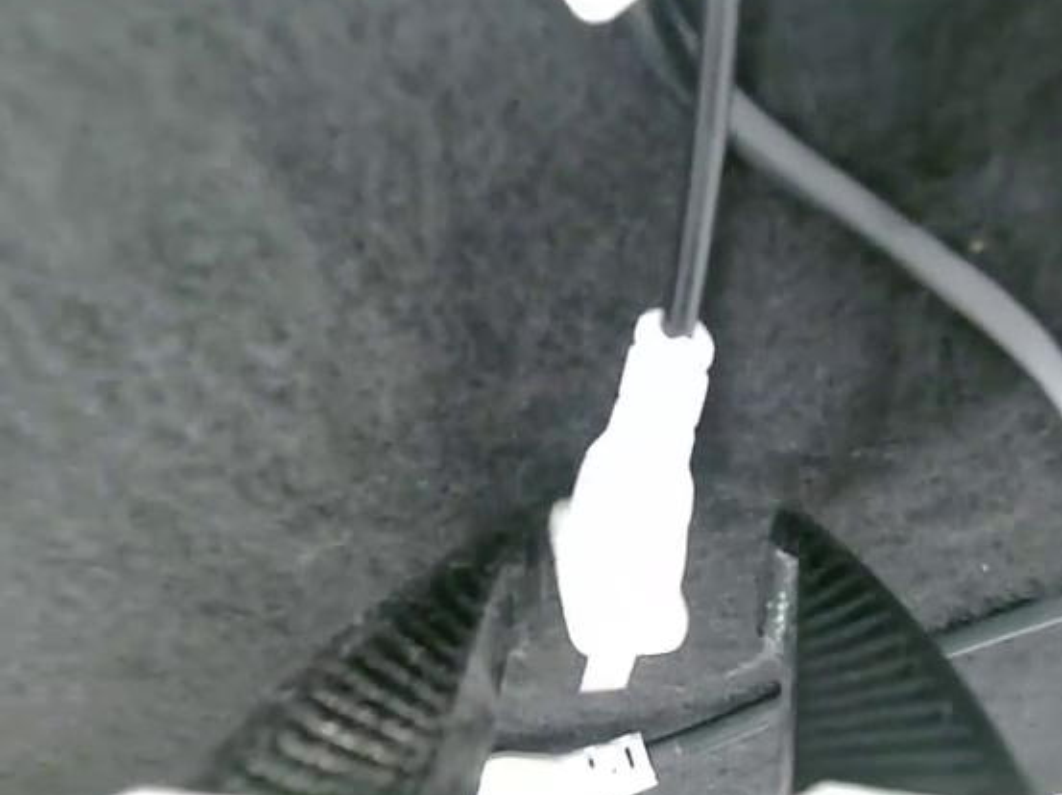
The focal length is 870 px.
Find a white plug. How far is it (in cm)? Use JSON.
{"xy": [621, 529], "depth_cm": 11.5}
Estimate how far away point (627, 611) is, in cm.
12.3
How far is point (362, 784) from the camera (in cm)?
8.2
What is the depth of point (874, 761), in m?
0.084
